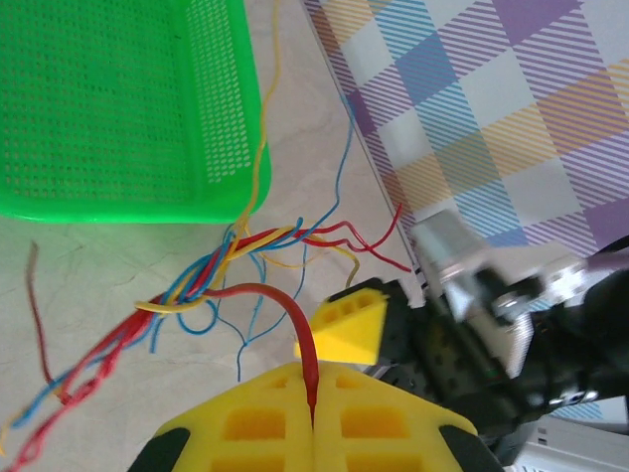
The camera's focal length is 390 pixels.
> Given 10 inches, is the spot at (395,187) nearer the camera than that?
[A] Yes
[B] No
[B] No
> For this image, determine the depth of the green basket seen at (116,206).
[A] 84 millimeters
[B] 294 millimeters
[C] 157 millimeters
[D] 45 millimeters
[B] 294 millimeters
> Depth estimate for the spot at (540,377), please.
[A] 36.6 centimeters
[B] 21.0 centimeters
[B] 21.0 centimeters
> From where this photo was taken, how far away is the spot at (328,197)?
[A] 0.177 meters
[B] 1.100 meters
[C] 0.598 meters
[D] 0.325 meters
[C] 0.598 meters
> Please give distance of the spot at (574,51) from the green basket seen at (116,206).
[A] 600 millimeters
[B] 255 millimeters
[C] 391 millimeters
[A] 600 millimeters
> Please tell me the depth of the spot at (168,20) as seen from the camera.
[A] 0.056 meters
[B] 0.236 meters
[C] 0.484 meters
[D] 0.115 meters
[C] 0.484 meters
